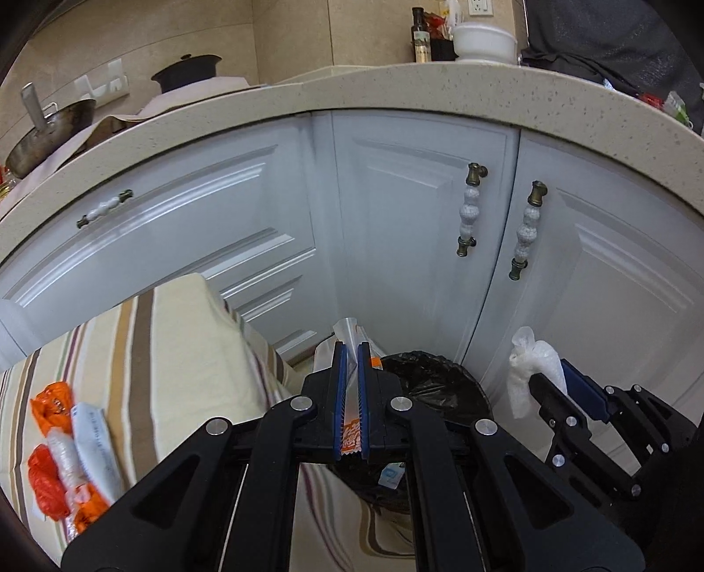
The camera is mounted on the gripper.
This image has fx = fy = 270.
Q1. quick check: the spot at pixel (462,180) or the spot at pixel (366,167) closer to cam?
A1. the spot at pixel (462,180)

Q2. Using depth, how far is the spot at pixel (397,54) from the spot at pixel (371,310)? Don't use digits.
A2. seventy-two centimetres

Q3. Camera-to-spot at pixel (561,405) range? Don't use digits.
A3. eleven centimetres

